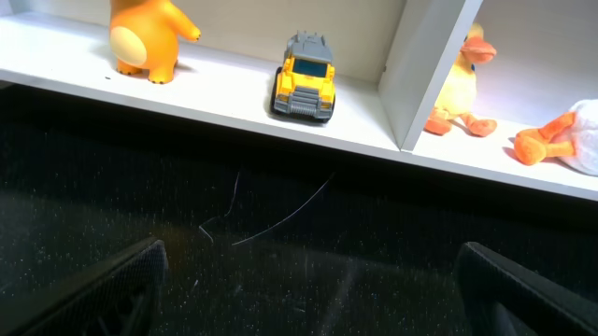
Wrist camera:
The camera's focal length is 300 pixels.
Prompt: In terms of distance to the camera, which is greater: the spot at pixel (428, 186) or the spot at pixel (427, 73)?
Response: spot at pixel (428, 186)

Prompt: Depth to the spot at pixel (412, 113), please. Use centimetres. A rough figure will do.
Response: 29

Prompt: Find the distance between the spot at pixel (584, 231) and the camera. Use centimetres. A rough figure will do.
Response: 42

